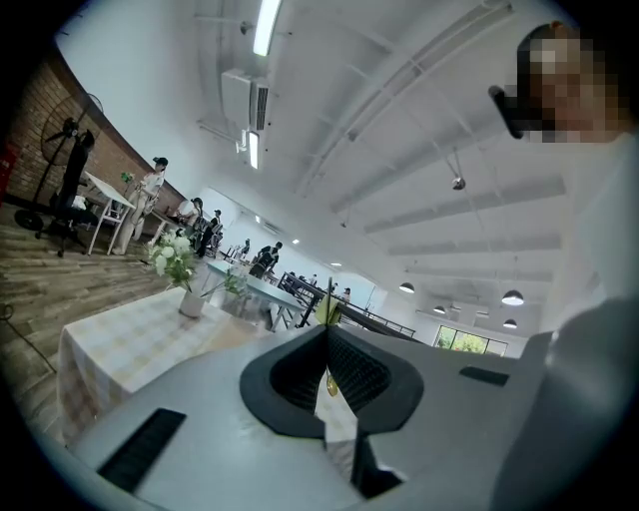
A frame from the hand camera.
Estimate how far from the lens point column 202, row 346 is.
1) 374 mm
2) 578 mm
1
